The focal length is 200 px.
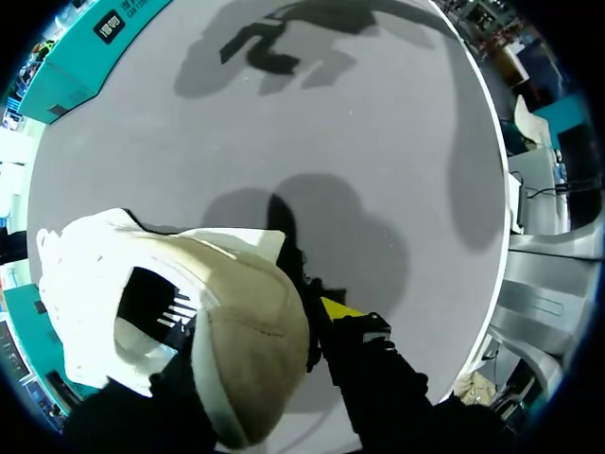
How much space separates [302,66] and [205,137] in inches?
4.41

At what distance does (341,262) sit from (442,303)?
0.422ft

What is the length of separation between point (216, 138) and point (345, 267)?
0.478ft

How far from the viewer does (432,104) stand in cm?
15.2

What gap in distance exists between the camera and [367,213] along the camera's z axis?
0.490 ft

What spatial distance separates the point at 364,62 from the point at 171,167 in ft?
0.706

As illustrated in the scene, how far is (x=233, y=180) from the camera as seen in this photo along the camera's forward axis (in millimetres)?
145

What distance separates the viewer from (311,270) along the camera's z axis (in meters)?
0.148

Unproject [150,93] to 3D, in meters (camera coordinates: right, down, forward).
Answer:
(-0.159, -0.146, 0.139)

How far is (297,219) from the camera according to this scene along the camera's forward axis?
147 mm

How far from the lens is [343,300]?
0.150m

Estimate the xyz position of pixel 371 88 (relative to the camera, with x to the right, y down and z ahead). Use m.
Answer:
(0.073, -0.132, 0.148)

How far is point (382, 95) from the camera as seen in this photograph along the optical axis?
0.149m

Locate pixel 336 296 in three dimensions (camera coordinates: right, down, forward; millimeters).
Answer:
(32, 55, 149)

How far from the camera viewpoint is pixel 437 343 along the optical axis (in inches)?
6.13

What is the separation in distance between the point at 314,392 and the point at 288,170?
0.691 ft

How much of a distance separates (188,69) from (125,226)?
0.568ft

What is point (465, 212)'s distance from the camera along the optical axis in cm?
15.4
